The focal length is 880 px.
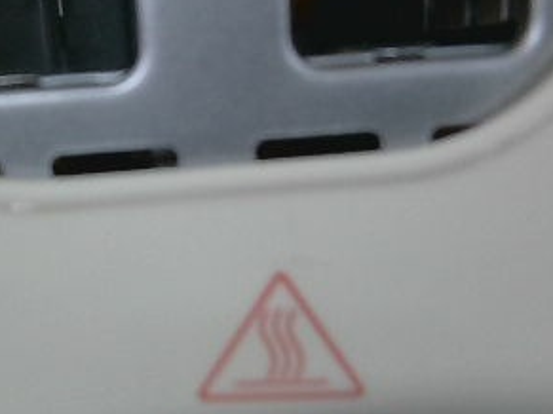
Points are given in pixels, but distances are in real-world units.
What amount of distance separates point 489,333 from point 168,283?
35 mm

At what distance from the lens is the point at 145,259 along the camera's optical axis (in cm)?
9.1

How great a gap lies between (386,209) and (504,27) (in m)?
0.026

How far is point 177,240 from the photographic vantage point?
0.091 m

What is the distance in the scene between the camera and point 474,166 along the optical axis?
96 millimetres

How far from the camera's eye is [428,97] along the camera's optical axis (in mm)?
97

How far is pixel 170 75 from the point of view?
92 millimetres

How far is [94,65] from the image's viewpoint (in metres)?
0.135

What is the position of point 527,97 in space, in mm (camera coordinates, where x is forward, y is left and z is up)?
(96, -26, 11)

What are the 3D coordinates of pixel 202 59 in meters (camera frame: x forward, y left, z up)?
(0.093, 0.008, 0.016)

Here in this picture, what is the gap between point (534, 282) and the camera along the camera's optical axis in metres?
0.099

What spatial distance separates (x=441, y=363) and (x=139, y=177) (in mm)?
38

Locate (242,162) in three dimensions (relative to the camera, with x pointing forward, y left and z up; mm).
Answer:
(94, 4, 5)

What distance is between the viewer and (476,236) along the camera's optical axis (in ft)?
0.317

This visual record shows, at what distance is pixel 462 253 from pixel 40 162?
46 mm

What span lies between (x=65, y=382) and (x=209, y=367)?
1.5cm

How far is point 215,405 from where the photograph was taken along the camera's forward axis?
0.094 meters
